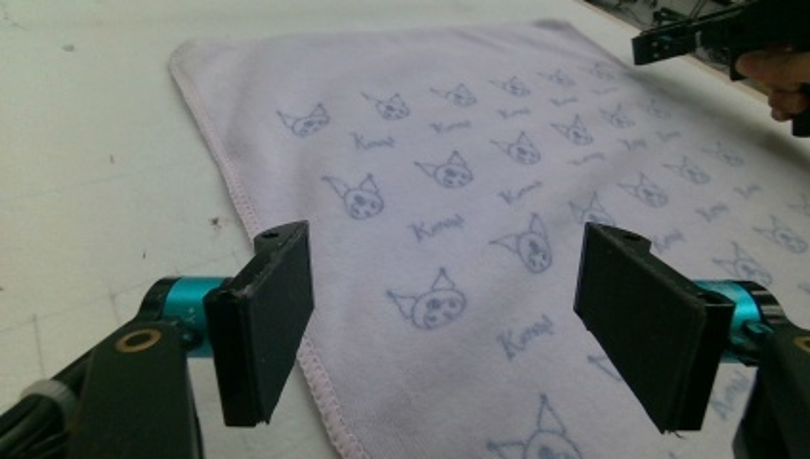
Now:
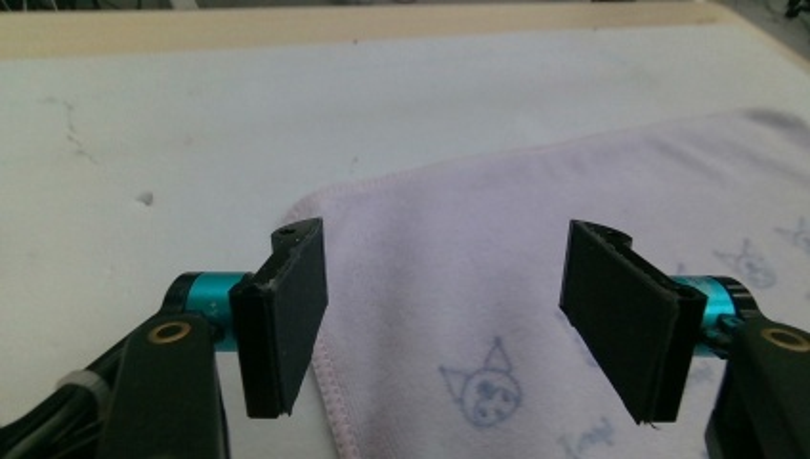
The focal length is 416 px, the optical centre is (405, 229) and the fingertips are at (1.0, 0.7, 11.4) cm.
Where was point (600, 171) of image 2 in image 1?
[413, 43]
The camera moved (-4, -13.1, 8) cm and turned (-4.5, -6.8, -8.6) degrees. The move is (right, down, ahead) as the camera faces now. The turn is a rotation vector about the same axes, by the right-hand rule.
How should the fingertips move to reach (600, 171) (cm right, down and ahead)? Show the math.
Same point in image 1: (413, 43)
Lens distortion: small
Without the rotation = (413, 43) rotated by (4.5, 6.8, 8.6) degrees = (496, 7)
Disparity in y = 7 − 171 = -164 px
Pixels from centre = 7 − 229 = -222 px
Depth = (focal length × move down − pixels from centre × move ahead) ÷ disparity = (416 × (-13.1) − (-222) × 8) ÷ (-164) = (-5449.6 − (-1776)) ÷ (-164) = -3673.6 ÷ (-164) = 22.4 cm
Right of the camera = (x − centre x) × depth ÷ focal length = (600 − 405) × 22.4 ÷ 416 = 10.5 cm
Down from the camera = (y − centre y) × depth ÷ focal length = (171 − 229) × 22.4 ÷ 416 = -3.1 cm
Offset = (right, down, depth) − fingertips = (10.5, -3.1, 22.4) − (1.0, 0.7, 11.4) = (9.5, -3.8, 11.0) cm
Is that point where the fingertips would close? no
